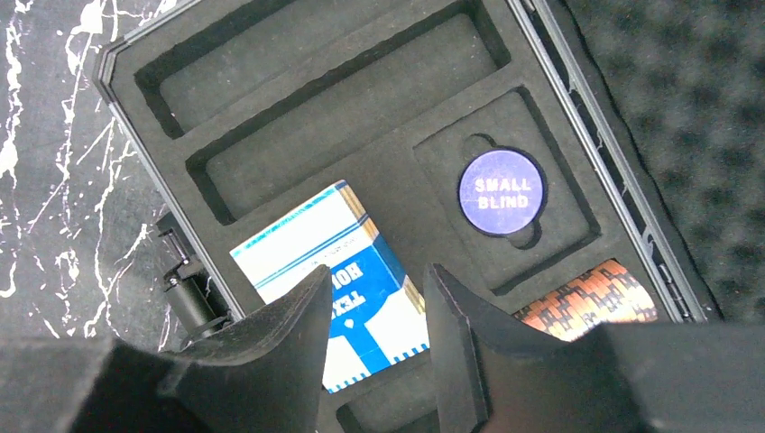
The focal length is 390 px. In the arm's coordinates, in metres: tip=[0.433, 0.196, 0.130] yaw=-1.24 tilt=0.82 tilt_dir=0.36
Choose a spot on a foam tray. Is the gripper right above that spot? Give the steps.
Foam tray: pixel (277, 96)
Where the gripper would land: (380, 257)
Error right in the picture ~ -0.052 m
Error up in the picture ~ 0.079 m
Picture right, in the arm's axes = (cos(yaw), sin(yaw)) = (cos(-1.24), sin(-1.24)) = (0.325, -0.946)
Picture up, in the arm's axes = (-sin(yaw), cos(yaw)) = (0.946, 0.325)
Move = error right * picture right + error up * picture up = -0.052 * (0.325, -0.946) + 0.079 * (0.946, 0.325) = (0.058, 0.075) m
Target = tip + move = (0.433, 0.196) + (0.058, 0.075) = (0.491, 0.271) m
Distance to move = sqrt(0.058**2 + 0.075**2) = 0.095 m
Lined up (within 0.02 m)? 0.095 >= 0.02, so no
